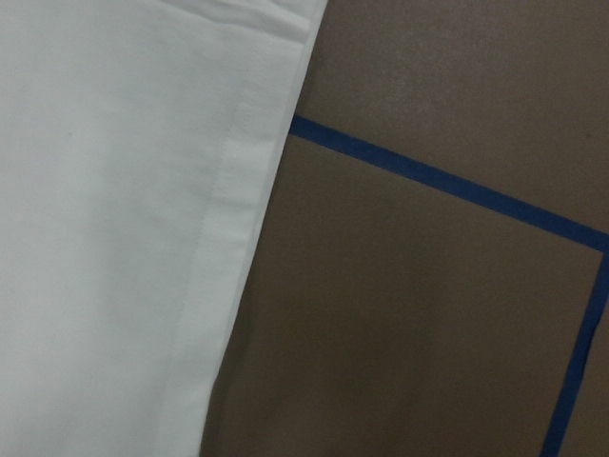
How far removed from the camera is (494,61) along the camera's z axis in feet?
0.758

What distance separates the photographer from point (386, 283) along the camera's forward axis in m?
0.222

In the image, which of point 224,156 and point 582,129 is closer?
point 224,156

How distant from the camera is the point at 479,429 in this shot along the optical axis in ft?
0.737

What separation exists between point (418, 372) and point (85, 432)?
0.161 m

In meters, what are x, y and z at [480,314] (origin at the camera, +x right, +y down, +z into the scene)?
(0.090, 0.045, 0.226)

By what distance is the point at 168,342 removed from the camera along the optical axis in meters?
0.206

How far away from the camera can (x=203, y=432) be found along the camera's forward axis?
0.210m

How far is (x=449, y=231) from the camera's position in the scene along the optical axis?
226 millimetres

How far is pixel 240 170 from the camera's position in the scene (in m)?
0.210

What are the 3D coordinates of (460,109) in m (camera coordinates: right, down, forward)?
(0.080, -0.061, 0.228)

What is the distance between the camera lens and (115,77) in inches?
8.16

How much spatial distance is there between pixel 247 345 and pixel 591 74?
231 millimetres

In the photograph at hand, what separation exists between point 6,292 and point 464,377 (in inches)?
8.82

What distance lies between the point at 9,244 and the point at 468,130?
0.229 meters

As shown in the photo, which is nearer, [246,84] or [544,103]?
[246,84]

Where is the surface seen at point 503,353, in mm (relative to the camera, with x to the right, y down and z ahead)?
(102, 65, 227)

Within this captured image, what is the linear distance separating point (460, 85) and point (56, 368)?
0.240 metres

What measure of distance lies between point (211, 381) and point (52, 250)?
95 millimetres

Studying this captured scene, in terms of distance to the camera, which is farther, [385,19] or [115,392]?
[385,19]

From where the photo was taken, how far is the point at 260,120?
21.2cm
